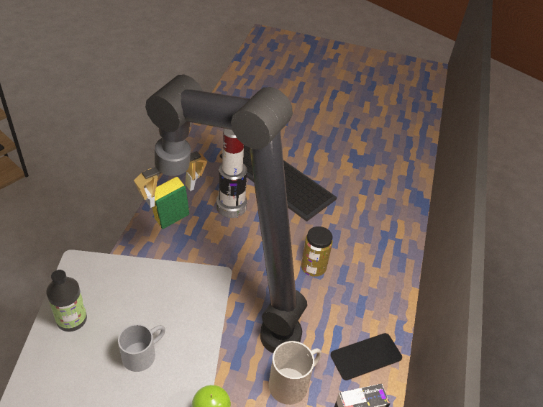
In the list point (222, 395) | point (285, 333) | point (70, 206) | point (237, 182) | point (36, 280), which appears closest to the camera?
point (222, 395)

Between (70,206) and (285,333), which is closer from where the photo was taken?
(285,333)

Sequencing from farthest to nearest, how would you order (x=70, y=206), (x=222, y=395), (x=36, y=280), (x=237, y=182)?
1. (x=70, y=206)
2. (x=36, y=280)
3. (x=237, y=182)
4. (x=222, y=395)

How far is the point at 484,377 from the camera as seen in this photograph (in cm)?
230.6

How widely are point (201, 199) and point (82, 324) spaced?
48.9cm

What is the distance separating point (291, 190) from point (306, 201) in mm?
57

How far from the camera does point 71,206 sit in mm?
2772

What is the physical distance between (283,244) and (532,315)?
184.6 cm

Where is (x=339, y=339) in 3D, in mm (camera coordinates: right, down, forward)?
(160, 317, 1366)

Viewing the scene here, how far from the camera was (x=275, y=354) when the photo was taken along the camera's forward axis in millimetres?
1207

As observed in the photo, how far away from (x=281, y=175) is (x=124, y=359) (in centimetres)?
55.4

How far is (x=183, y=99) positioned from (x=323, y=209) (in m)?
0.756

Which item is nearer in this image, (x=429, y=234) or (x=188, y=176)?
(x=188, y=176)

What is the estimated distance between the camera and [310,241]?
140.5cm

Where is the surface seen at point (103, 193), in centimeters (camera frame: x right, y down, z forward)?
(-82.2, -4.8, 284.8)

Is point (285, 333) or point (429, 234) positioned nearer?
point (285, 333)

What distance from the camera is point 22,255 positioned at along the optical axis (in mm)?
2549

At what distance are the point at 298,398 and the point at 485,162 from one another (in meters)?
0.619

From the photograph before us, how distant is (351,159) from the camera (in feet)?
5.967

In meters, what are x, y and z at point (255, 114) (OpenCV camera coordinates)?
(-0.025, -0.138, 0.905)

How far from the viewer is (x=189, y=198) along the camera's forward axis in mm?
1647

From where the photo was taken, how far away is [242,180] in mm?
1528

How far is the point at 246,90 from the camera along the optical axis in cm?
203.5
